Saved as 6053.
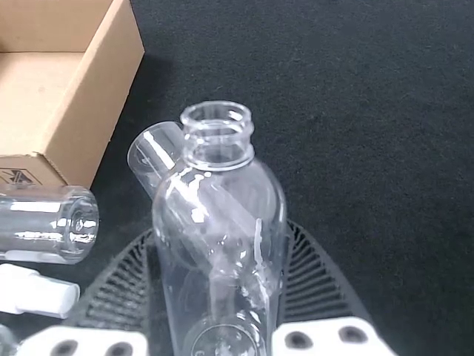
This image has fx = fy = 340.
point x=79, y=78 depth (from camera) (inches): 7.5
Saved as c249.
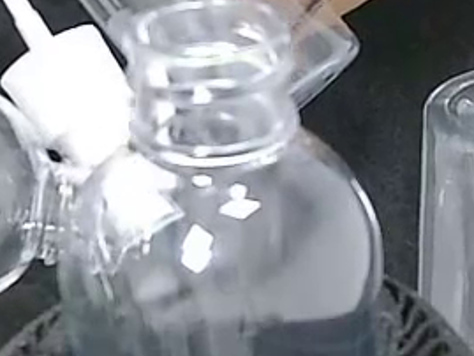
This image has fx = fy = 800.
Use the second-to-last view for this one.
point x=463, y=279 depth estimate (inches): 6.5
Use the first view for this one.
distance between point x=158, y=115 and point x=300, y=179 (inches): 4.3
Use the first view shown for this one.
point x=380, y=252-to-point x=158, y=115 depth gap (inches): 2.4
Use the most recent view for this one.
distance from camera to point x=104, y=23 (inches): 6.6
